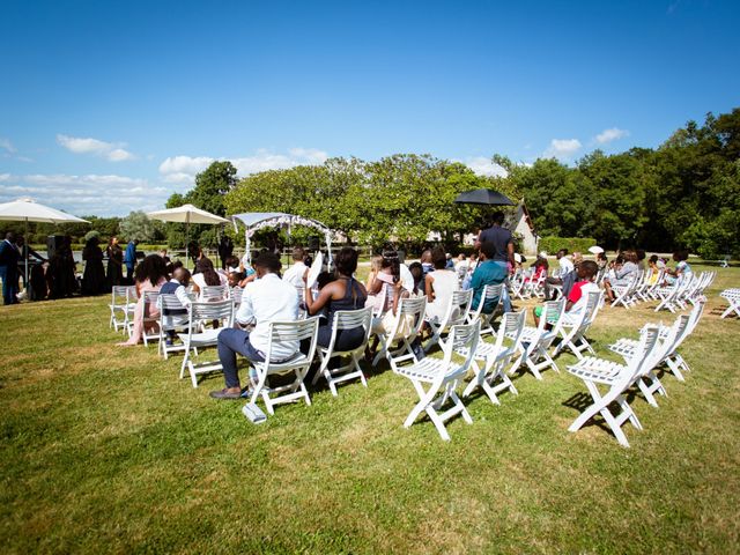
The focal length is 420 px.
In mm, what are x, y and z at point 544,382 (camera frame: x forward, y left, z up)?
(5453, -2267, -1363)

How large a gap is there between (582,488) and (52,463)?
428 cm

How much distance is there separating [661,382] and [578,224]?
49.3m

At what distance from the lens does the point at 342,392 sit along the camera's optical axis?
5.06 meters

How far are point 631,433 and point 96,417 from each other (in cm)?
540

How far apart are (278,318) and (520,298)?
10390 millimetres

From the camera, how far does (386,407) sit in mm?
4637

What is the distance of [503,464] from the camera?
140 inches

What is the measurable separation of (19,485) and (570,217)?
5171 centimetres

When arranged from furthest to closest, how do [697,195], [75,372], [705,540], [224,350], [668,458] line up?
[697,195], [75,372], [224,350], [668,458], [705,540]

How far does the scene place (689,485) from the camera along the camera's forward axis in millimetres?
3289

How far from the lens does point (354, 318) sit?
15.9 ft

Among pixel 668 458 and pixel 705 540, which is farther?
pixel 668 458

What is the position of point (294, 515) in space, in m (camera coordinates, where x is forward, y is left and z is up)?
(2.89, 0.52, -1.64)

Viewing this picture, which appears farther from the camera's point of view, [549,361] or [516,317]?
[549,361]

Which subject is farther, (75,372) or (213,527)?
(75,372)

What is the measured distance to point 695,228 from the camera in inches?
1209

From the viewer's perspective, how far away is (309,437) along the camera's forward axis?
3932 millimetres

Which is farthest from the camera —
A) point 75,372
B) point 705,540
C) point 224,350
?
point 75,372

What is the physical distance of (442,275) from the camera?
6711 mm

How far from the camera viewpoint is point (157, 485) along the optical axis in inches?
126

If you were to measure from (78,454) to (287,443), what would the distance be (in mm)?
1775

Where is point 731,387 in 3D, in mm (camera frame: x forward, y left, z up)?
(5453, -4707, -1438)
